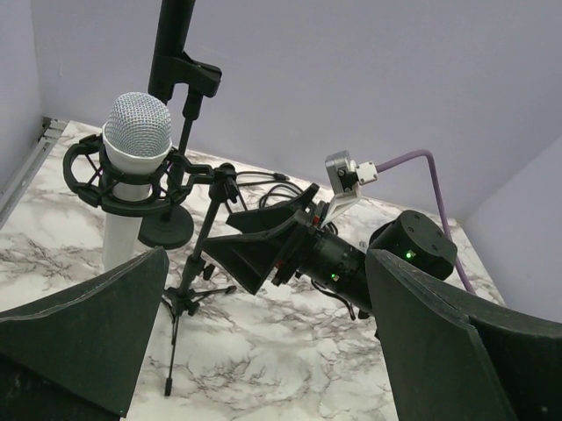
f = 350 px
To look directly at the microphone at pixel (x=137, y=129), should a person facing the camera head-on turn right or left? Right.
With only the camera's flash lighting them and equally reflective surfaces, which should I tell someone will look brighter, the small black tripod at pixel (x=184, y=298) or the microphone at pixel (x=137, y=129)? The microphone.
